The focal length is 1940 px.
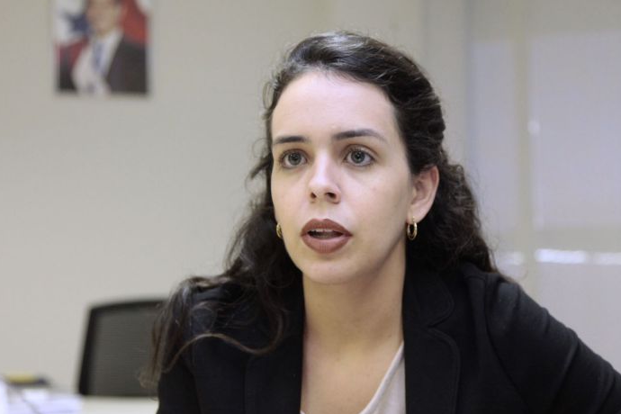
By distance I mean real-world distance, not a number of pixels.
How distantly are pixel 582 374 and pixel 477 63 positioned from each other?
6.12 meters

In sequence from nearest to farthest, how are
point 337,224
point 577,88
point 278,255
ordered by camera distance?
point 337,224
point 278,255
point 577,88

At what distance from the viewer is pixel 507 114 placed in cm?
849

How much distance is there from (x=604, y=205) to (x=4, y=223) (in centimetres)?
255

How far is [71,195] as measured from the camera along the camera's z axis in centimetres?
845

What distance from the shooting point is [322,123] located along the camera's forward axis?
2718 mm

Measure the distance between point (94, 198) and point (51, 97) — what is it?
0.49 m

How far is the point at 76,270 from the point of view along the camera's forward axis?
8456 mm

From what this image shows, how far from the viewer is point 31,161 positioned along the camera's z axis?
328 inches

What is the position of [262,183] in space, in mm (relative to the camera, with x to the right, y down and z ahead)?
(-87, -43, 3512)

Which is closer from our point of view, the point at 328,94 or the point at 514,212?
the point at 328,94

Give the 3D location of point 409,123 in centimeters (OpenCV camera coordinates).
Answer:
(15, -13, 292)

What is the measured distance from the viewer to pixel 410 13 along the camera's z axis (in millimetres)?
8984

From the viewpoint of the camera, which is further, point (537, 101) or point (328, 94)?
point (537, 101)

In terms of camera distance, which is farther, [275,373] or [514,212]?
[514,212]

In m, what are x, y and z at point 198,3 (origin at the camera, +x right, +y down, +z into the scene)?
(-0.52, -0.95, 9.01)

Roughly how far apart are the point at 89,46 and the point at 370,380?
5765 millimetres

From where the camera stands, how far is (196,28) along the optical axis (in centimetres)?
898

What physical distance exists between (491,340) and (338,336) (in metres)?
0.26

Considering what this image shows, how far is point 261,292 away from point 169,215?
568 cm

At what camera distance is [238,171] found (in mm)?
9088

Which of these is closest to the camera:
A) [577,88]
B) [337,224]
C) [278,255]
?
[337,224]

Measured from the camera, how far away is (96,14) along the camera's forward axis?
28.3 feet
